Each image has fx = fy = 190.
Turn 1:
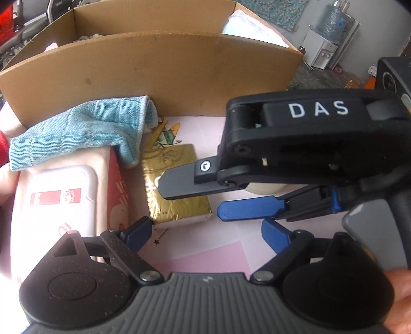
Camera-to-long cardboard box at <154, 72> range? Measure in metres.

0.171 metres

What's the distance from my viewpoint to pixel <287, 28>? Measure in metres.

1.301 metres

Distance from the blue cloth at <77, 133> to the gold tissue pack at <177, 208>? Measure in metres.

0.105 metres

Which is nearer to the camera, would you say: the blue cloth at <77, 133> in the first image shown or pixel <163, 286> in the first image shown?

pixel <163, 286> in the first image shown

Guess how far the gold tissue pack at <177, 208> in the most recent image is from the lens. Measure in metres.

0.148 metres

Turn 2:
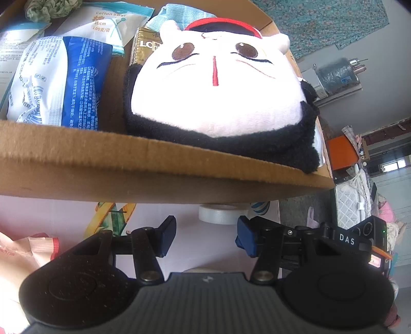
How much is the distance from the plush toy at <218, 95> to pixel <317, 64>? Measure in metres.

2.026 metres

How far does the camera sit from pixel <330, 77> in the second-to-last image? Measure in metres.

1.527 metres

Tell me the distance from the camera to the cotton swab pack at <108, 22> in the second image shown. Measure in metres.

0.133 metres

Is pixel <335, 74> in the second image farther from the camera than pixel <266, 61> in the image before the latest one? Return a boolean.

true

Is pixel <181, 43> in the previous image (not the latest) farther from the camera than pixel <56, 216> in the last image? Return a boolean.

true

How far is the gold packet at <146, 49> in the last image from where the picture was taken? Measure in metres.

0.160 metres

